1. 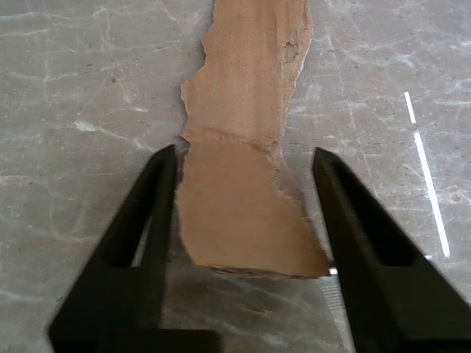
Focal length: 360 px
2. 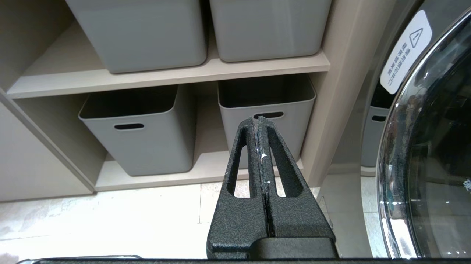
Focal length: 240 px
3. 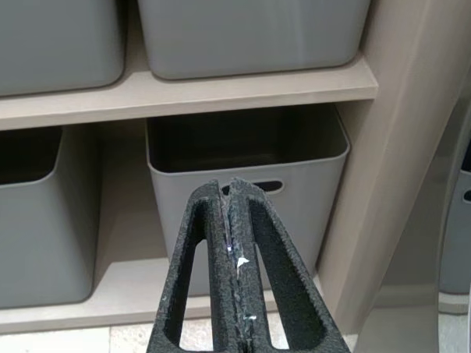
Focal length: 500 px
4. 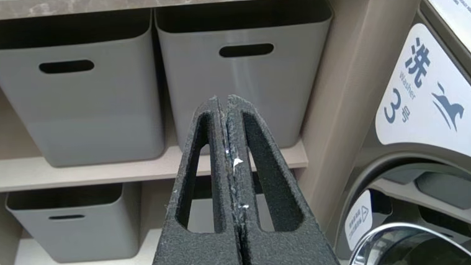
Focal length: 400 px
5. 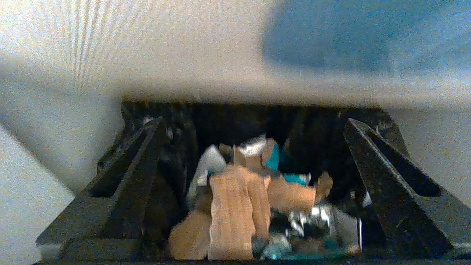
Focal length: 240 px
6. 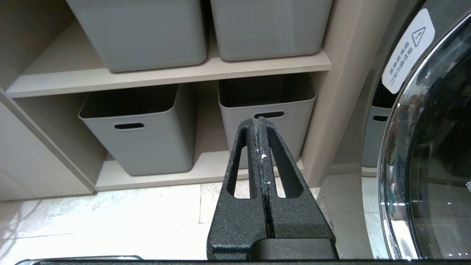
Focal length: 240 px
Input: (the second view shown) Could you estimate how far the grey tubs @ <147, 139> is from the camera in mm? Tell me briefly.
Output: Somewhere near 675 mm.
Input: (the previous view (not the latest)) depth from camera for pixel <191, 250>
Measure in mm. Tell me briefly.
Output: It's roughly 235 mm from the lens.
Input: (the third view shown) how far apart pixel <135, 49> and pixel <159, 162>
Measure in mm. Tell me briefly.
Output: They're about 185 mm apart.
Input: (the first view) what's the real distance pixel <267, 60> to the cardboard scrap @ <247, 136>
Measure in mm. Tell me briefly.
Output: About 35 mm, straight-line.
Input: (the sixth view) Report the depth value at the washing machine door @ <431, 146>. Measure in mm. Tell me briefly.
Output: Approximately 307 mm.
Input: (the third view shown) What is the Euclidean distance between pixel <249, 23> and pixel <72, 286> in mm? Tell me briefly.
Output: My estimate is 491 mm.
